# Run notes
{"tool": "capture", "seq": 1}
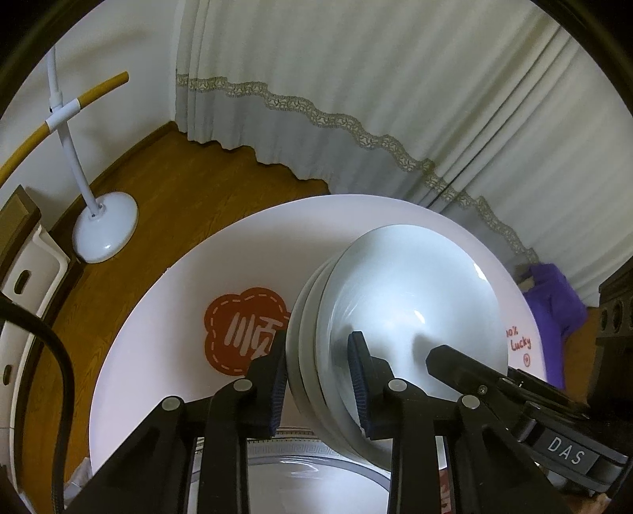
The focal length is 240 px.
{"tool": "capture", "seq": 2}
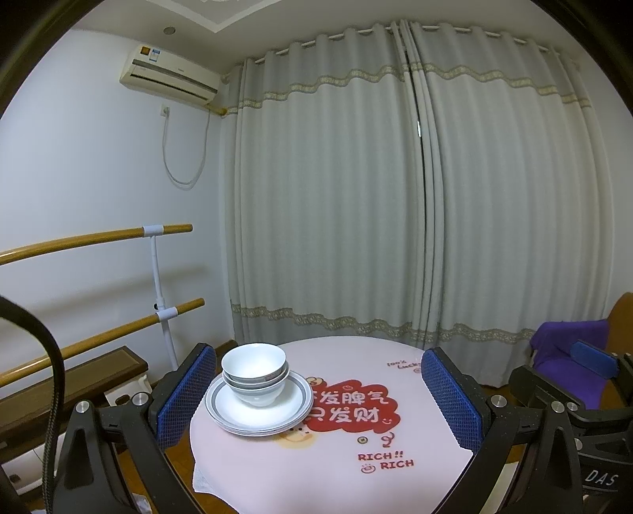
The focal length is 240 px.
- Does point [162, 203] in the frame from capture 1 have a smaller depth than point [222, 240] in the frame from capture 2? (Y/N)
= Y
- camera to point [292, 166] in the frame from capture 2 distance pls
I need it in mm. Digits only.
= 1684
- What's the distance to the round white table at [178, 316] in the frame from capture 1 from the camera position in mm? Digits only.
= 173
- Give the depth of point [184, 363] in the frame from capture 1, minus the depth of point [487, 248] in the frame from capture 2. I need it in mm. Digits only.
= -1078
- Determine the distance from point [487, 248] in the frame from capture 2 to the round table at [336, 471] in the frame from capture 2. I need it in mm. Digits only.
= 1442
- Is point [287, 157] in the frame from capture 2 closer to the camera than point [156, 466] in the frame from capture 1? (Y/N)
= N
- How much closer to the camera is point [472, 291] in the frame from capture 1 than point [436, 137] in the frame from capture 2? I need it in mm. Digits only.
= 1032
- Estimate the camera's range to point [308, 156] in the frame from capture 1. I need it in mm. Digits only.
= 1154
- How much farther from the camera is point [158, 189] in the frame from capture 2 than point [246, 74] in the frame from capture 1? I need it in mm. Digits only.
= 659
